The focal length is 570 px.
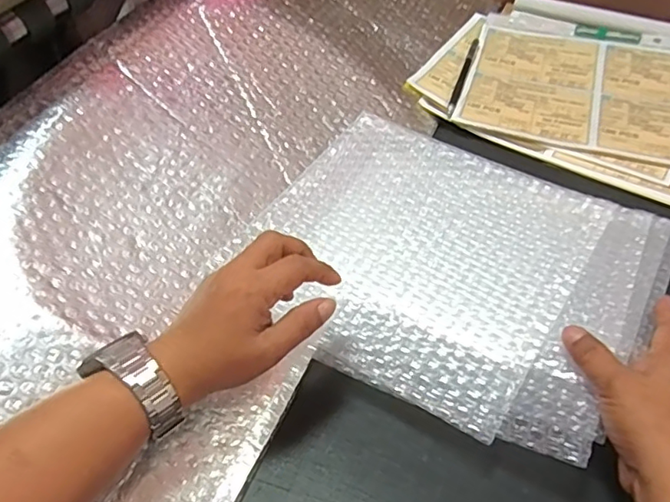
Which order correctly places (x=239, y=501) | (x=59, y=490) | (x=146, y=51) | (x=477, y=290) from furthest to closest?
1. (x=146, y=51)
2. (x=477, y=290)
3. (x=239, y=501)
4. (x=59, y=490)

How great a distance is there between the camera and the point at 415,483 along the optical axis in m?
0.382

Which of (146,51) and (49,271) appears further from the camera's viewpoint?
(146,51)

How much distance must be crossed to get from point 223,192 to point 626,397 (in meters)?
0.349

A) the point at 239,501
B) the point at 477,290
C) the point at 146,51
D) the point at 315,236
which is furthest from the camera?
the point at 146,51

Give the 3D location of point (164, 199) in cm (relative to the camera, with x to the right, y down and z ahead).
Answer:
(-14.3, -4.3, 48.2)

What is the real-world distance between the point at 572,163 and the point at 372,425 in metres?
0.354

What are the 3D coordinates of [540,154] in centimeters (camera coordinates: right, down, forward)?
(21.7, -10.1, 59.9)

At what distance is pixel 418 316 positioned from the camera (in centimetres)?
43.2

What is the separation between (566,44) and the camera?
2.335ft

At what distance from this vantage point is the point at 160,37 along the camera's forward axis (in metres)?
0.571

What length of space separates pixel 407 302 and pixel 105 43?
1.222 ft

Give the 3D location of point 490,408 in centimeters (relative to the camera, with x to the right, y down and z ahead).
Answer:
(10.3, 10.5, 37.8)

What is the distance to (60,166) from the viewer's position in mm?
460

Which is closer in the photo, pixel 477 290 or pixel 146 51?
pixel 477 290

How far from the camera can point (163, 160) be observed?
1.648 ft

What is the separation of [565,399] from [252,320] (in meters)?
0.213

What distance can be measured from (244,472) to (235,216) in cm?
21.2

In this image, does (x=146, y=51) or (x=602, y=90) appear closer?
(x=146, y=51)

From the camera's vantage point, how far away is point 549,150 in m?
0.602

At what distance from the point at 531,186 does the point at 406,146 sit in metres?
0.121

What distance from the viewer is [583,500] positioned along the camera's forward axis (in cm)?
36.6

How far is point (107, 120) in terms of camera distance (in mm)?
502
